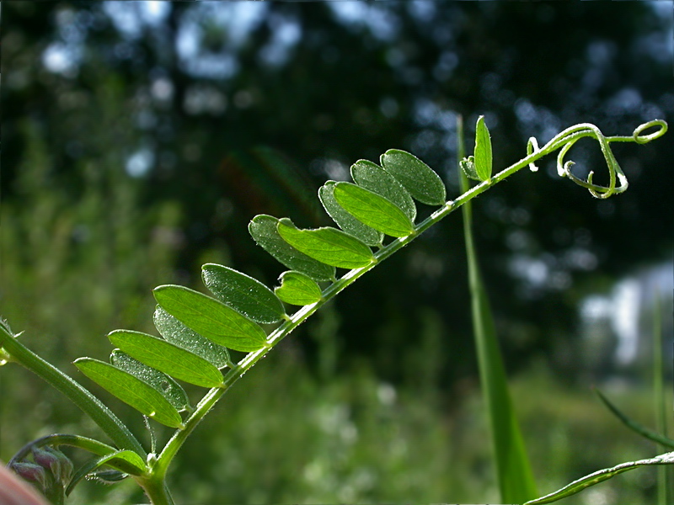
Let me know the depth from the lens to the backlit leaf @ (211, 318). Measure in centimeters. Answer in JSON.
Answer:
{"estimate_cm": 14.9}
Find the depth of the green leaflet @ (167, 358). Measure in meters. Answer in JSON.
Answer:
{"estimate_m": 0.148}
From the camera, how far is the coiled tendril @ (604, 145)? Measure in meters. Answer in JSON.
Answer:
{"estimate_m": 0.135}
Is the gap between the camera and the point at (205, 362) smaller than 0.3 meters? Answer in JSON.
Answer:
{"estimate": true}
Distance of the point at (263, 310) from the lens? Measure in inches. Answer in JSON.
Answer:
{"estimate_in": 6.2}
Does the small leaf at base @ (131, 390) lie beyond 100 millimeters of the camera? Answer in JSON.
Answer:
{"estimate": true}
